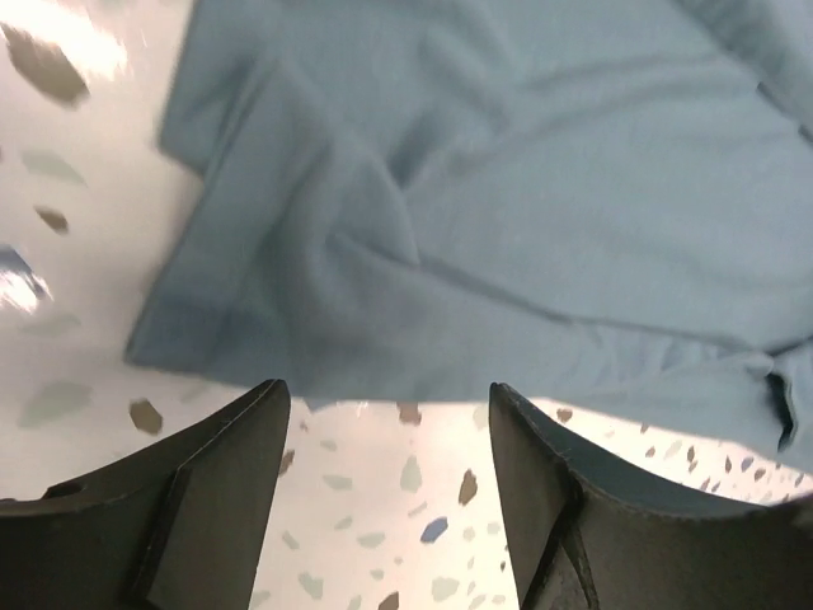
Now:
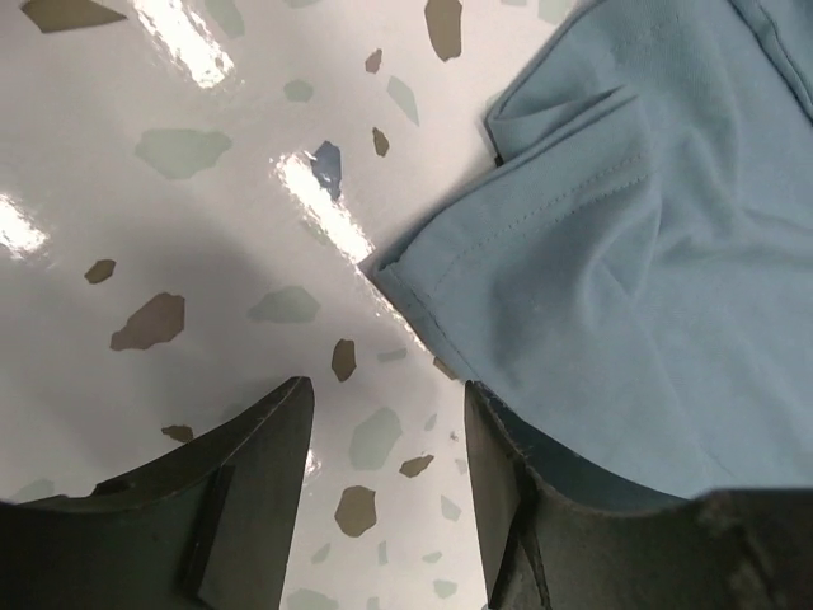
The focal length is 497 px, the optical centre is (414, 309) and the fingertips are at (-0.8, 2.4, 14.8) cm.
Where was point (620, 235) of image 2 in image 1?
[343, 204]
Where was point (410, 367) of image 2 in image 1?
[213, 394]
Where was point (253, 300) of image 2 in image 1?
[13, 414]
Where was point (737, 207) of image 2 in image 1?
[507, 88]
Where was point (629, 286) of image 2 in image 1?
[389, 242]
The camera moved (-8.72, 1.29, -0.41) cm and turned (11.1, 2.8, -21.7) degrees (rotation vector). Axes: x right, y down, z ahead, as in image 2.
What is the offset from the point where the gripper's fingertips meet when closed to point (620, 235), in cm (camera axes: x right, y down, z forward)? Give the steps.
In image 1: (343, 204)
Lens distortion: small
With the camera's turn undone = (343, 204) rotated by (-11.1, -2.8, 21.7) degrees = (346, 276)
Disparity in x = 346 - 620 = -274 px
Pixels from centre = 346 - 414 = -68 px
Depth = (focal length × move right - pixels from centre × move ahead) / disparity = (497 × (-8.72) - (-68) × (-0.41)) / (-274) = (-4333.84 - 27.88) / (-274) = -4361.72 / (-274) = 15.9 cm
Right of the camera = (x - centre x) × depth / focal length = (620 - 414) × 15.9 / 497 = 6.6 cm
Down from the camera = (y - centre y) × depth / focal length = (235 - 309) × 15.9 / 497 = -2.4 cm
Offset = (right, down, depth) - fingertips = (6.6, -2.4, 15.9) - (-0.8, 2.4, 14.8) = (7.4, -4.8, 1.1) cm
Between the fingers? no
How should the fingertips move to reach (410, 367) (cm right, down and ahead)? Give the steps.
In image 1: (213, 394)
Lens distortion: small
With the camera's turn undone = (213, 394) rotated by (-11.1, -2.8, 21.7) degrees = (139, 406)
Disparity in x = 139 - 410 = -271 px
Pixels from centre = 139 - 414 = -275 px
Depth = (focal length × move right - pixels from centre × move ahead) / disparity = (497 × (-8.72) - (-275) × (-0.41)) / (-271) = (-4333.84 - 112.75) / (-271) = -4446.59 / (-271) = 16.4 cm
Right of the camera = (x - centre x) × depth / focal length = (410 - 414) × 16.4 / 497 = -0.1 cm
Down from the camera = (y - centre y) × depth / focal length = (367 - 309) × 16.4 / 497 = 1.9 cm
Offset = (right, down, depth) - fingertips = (-0.1, 1.9, 16.4) - (-0.8, 2.4, 14.8) = (0.7, -0.5, 1.6) cm
Between the fingers? maybe
